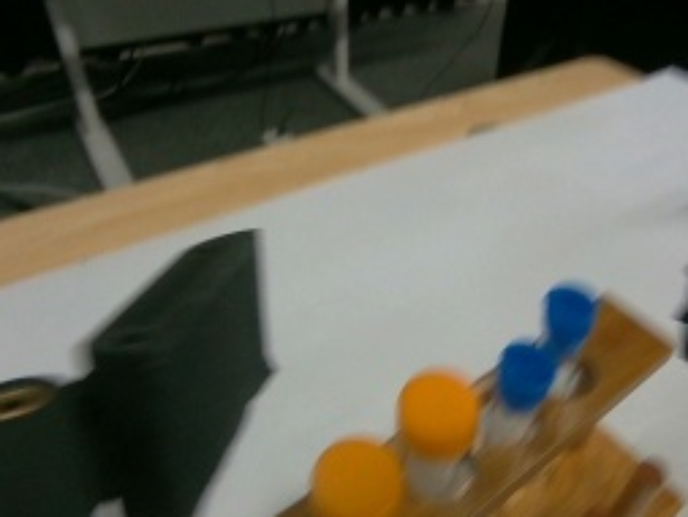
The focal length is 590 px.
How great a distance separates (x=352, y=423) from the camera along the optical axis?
288mm

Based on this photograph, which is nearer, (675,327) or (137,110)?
(675,327)

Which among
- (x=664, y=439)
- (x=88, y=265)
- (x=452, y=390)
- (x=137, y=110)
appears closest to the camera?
(x=452, y=390)

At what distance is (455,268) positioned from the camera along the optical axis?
1.217ft

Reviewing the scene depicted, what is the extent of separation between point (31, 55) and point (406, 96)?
1173 mm

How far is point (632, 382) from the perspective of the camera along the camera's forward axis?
199mm

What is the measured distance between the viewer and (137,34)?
5.313ft

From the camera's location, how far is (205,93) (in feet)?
6.212

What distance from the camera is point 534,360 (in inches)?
6.33

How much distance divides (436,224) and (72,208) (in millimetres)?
265

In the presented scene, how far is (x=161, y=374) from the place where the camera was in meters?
0.068

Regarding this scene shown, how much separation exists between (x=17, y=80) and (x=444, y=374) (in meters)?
2.152

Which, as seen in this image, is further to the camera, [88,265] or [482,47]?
[482,47]

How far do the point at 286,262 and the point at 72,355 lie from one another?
126 millimetres

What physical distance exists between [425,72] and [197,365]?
209.7 cm

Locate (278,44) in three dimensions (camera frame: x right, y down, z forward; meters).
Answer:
(-0.231, -0.781, 2.183)

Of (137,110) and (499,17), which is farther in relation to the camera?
(499,17)

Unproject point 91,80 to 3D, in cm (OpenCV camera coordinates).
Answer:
(-75.9, -54.3, 188.5)

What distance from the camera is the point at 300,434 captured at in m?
0.285

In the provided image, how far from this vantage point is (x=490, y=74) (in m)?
2.029

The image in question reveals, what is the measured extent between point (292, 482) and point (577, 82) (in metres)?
0.545

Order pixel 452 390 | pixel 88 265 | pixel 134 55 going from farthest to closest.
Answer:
pixel 134 55 > pixel 88 265 > pixel 452 390

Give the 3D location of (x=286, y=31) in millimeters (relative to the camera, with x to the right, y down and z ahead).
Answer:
(-209, -859, 2254)
